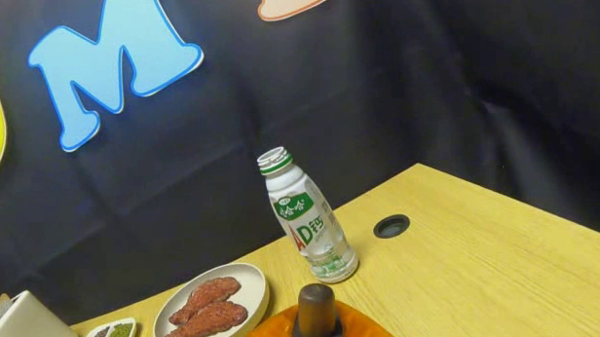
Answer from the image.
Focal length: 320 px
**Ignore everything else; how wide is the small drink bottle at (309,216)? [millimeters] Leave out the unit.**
60

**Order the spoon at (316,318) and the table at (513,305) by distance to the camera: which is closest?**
spoon

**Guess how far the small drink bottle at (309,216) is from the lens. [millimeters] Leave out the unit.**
342

